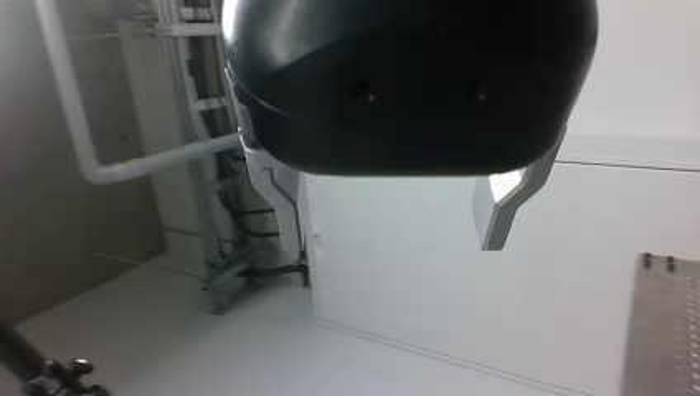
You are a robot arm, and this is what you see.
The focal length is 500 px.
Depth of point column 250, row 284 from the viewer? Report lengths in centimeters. about 217.7 centimeters
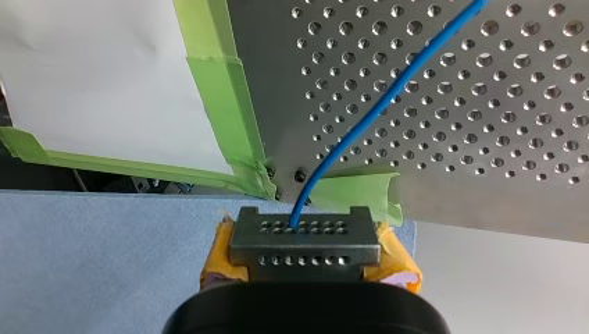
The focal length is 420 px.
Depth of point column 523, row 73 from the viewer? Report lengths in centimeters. about 24.6 centimeters
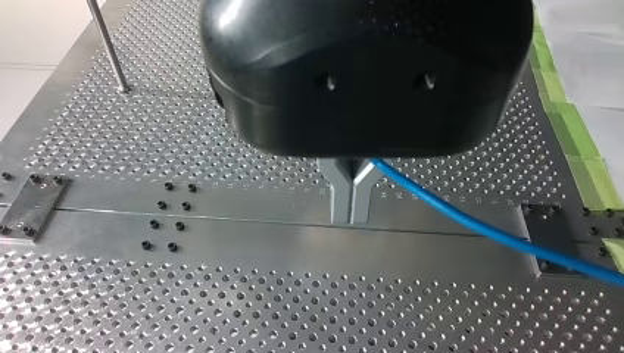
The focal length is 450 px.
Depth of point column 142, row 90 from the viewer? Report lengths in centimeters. about 70.5 centimeters
